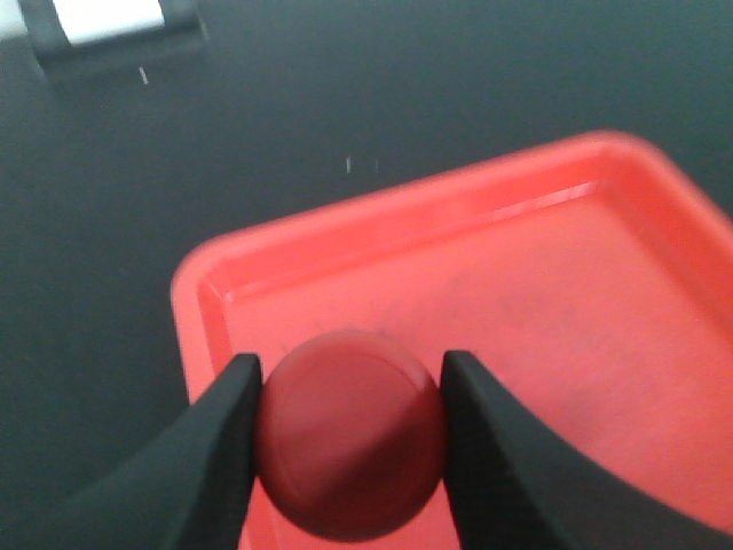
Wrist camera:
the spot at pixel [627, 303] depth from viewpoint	350 mm
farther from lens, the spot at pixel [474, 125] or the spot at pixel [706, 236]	the spot at pixel [474, 125]
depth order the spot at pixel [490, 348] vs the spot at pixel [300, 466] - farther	the spot at pixel [490, 348]
